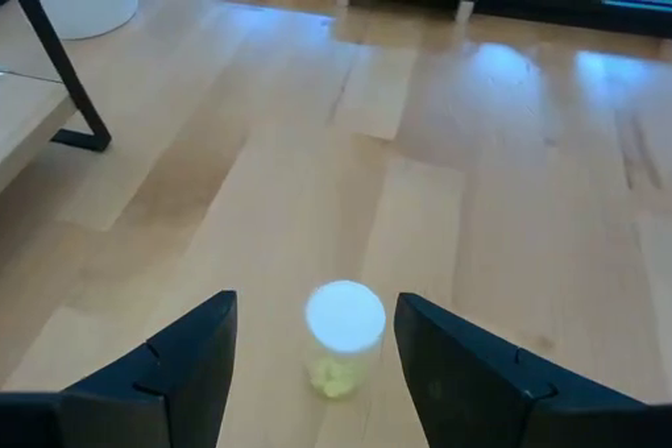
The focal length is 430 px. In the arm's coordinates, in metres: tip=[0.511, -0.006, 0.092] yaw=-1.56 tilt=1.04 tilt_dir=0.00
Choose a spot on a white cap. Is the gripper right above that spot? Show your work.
White cap: pixel (344, 310)
Spot straight below the gripper: (301, 422)
Error right in the picture ≈ 0.012 m
Error up in the picture ≈ 0.018 m
Picture right, in the arm's axes = (cos(yaw), sin(yaw)) = (cos(-1.56), sin(-1.56)) = (0.011, -1.000)
Picture up, in the arm's axes = (-sin(yaw), cos(yaw)) = (1.000, 0.011)
Move = error right × picture right + error up × picture up = 0.012 × (0.011, -1.000) + 0.018 × (1.000, 0.011) = (0.018, -0.012) m
New position = tip + move = (0.511, -0.006) + (0.018, -0.012) = (0.529, -0.018) m
Length of the move = √(0.018² + (-0.012)²) = 0.022 m
Lined up (within 0.02 m)? 0.022 ≥ 0.02, so no
